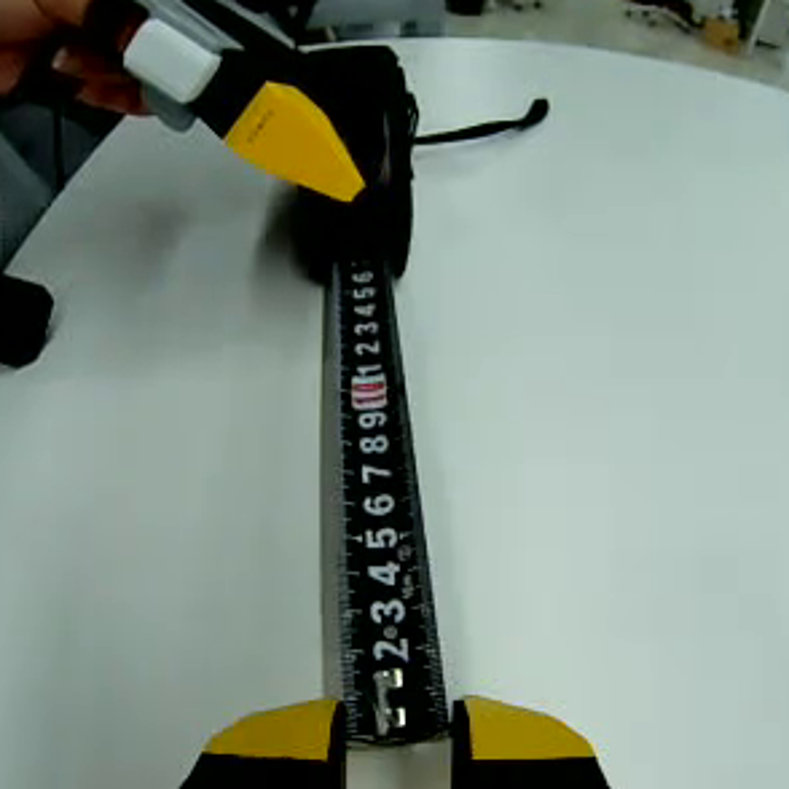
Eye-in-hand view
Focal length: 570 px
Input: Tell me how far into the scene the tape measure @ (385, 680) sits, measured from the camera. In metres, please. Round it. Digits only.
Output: 0.11
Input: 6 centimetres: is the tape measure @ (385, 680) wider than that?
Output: No
